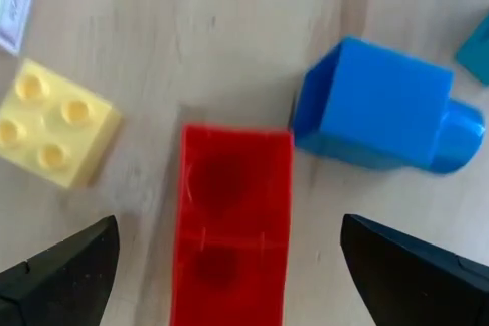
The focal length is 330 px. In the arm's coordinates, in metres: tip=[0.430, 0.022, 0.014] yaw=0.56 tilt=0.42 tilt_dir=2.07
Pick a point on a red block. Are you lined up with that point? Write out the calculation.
Red block: at (230, 236)
Where the gripper would land: (238, 235)
Offset right in the image: about -0.004 m
Offset up in the image: about 0.001 m
Image right, in the arm's axes = (cos(yaw), sin(yaw)) = (cos(0.56), sin(0.56)) = (0.847, 0.531)
Image up, in the arm's axes = (-sin(yaw), cos(yaw)) = (-0.531, 0.847)
Move = offset right * image right + offset up * image up = -0.004 * (0.847, 0.531) + 0.001 * (-0.531, 0.847) = (-0.004, -0.001) m
Target = tip + move = (0.430, 0.022) + (-0.004, -0.001) = (0.426, 0.021) m
Distance to move = sqrt((-0.004)^2 + (-0.001)^2) = 0.004 m
Lined up (within 0.02 m)? 0.004 < 0.02, so yes
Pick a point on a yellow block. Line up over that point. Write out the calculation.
Yellow block: at (52, 124)
Where the gripper would land: (238, 235)
Offset right in the image: about -0.060 m
Offset up in the image: about 0.036 m
Image right, in the arm's axes = (cos(yaw), sin(yaw)) = (cos(0.56), sin(0.56)) = (0.847, 0.531)
Image up, in the arm's axes = (-sin(yaw), cos(yaw)) = (-0.531, 0.847)
Move = offset right * image right + offset up * image up = -0.060 * (0.847, 0.531) + 0.036 * (-0.531, 0.847) = (-0.070, -0.001) m
Target = tip + move = (0.430, 0.022) + (-0.070, -0.001) = (0.360, 0.021) m
Distance to move = sqrt((-0.070)^2 + (-0.001)^2) = 0.070 m
Lined up to begin with (within 0.02 m)? 0.070 >= 0.02, so no
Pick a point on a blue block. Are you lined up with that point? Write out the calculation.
Blue block: at (386, 105)
Where the gripper would land: (238, 235)
Offset right in the image: about 0.045 m
Offset up in the image: about 0.041 m
Image right, in the arm's axes = (cos(yaw), sin(yaw)) = (cos(0.56), sin(0.56)) = (0.847, 0.531)
Image up, in the arm's axes = (-sin(yaw), cos(yaw)) = (-0.531, 0.847)
Move = offset right * image right + offset up * image up = 0.045 * (0.847, 0.531) + 0.041 * (-0.531, 0.847) = (0.016, 0.059) m
Target = tip + move = (0.430, 0.022) + (0.016, 0.059) = (0.446, 0.081) m
Distance to move = sqrt(0.016^2 + 0.059^2) = 0.061 m
Lined up (within 0.02 m)? 0.061 >= 0.02, so no
